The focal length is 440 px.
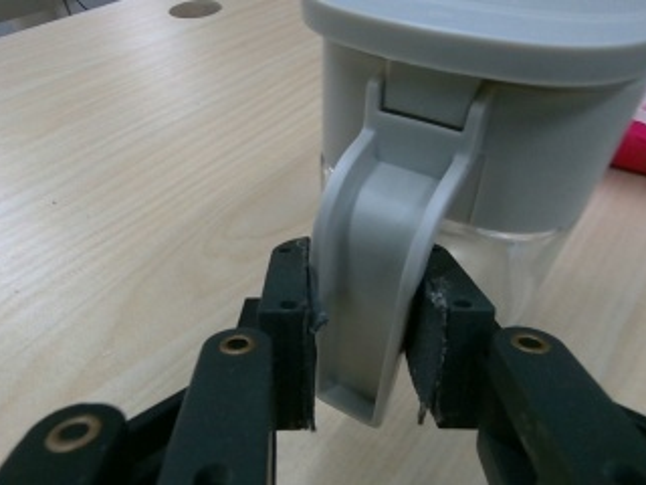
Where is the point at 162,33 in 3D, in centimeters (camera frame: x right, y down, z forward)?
(-13.7, -17.9, 37.2)

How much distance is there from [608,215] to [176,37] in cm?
34.1

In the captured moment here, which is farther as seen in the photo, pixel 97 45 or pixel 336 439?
pixel 97 45

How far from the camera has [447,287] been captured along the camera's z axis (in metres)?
0.082

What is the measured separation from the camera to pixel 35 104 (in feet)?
0.949

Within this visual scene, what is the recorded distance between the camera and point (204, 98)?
0.291 metres

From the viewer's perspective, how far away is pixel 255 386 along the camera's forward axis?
0.201 ft

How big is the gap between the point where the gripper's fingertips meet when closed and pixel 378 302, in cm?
2.8

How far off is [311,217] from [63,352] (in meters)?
0.115

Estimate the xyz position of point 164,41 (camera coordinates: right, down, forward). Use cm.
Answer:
(-13.0, -16.5, 35.8)

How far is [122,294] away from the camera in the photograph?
0.178 meters

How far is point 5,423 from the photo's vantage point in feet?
0.465

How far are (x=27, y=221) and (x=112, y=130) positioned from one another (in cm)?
8.1

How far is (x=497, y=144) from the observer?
7.5 centimetres

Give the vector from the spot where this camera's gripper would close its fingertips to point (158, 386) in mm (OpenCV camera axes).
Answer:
(-66, 42, 37)

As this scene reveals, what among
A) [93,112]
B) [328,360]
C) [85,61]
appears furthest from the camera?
[85,61]

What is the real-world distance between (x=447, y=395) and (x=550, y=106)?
5.2cm

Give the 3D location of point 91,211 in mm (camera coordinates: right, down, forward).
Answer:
(-113, -15, 213)

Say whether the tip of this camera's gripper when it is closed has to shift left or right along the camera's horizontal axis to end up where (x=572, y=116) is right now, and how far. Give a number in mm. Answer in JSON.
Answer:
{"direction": "right", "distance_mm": 34}

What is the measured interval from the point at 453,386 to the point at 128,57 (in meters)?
0.356

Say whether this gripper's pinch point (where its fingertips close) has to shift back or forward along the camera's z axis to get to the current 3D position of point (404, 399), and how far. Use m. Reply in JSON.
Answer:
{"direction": "forward", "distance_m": 0.030}

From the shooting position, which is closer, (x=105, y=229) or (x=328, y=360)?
(x=328, y=360)

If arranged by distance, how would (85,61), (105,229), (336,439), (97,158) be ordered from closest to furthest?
(336,439), (105,229), (97,158), (85,61)

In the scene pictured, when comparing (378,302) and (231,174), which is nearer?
(378,302)

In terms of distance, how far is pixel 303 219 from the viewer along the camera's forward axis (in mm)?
208

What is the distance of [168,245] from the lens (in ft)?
0.646

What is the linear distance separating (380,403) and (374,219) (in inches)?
1.62
